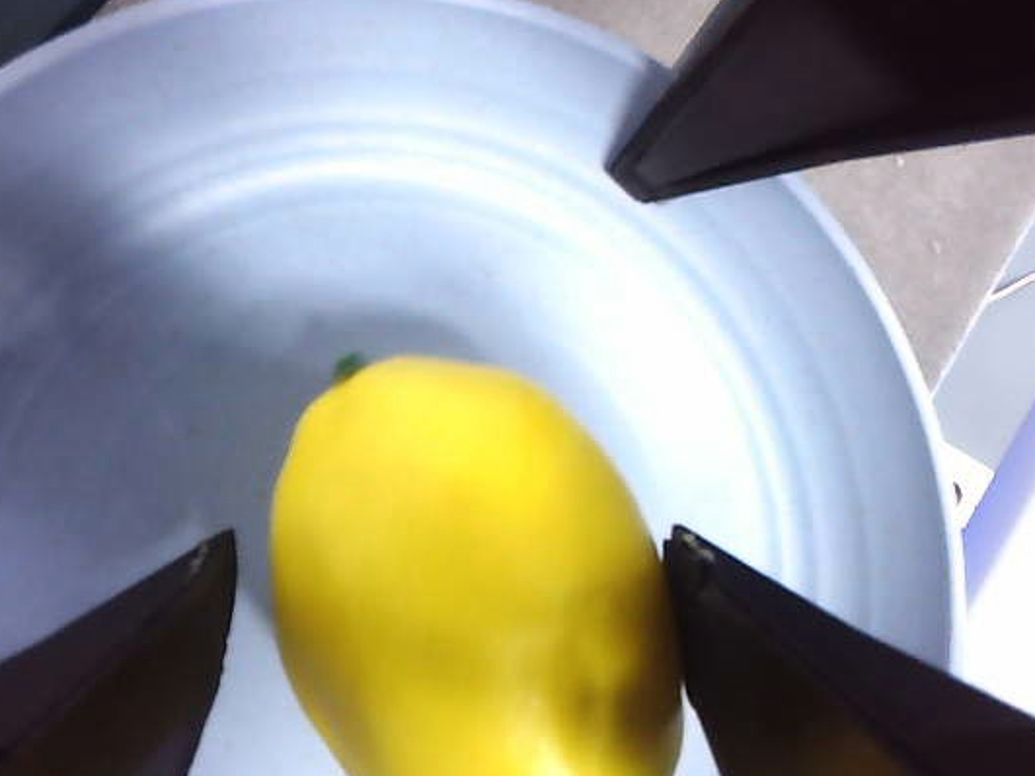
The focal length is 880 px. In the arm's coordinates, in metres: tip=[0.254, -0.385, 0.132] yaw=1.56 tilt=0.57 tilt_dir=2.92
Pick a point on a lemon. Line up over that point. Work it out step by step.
Lemon: pixel (480, 650)
Where the gripper would land: (452, 558)
Gap right in the image ≈ 0.001 m
Gap up in the image ≈ -0.011 m
Image right, in the arm's axes = (cos(yaw), sin(yaw)) = (cos(1.56), sin(1.56)) = (0.011, 1.000)
Image up, in the arm's axes = (-sin(yaw), cos(yaw)) = (-1.000, 0.011)
Move = gap right × image right + gap up × image up = 0.001 × (0.011, 1.000) + (-0.011) × (-1.000, 0.011) = (0.011, 0.001) m
New position = tip + move = (0.254, -0.385) + (0.011, 0.001) = (0.265, -0.384) m
Length of the move = √(0.011² + 0.001²) = 0.011 m
Lined up before the move (within 0.02 m)? 0.011 < 0.02, so yes
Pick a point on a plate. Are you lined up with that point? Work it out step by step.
Plate: pixel (94, 285)
Where the gripper would land: (452, 558)
Gap right in the image ≈ -0.067 m
Gap up in the image ≈ 0.055 m
Image right, in the arm's axes = (cos(yaw), sin(yaw)) = (cos(1.56), sin(1.56)) = (0.011, 1.000)
Image up, in the arm's axes = (-sin(yaw), cos(yaw)) = (-1.000, 0.011)
Move = gap right × image right + gap up × image up = -0.067 × (0.011, 1.000) + 0.055 × (-1.000, 0.011) = (-0.056, -0.066) m
New position = tip + move = (0.254, -0.385) + (-0.056, -0.066) = (0.198, -0.451) m
Length of the move = √((-0.056)² + (-0.066)²) = 0.087 m
Lined up (within 0.02 m)? 0.087 ≥ 0.02, so no
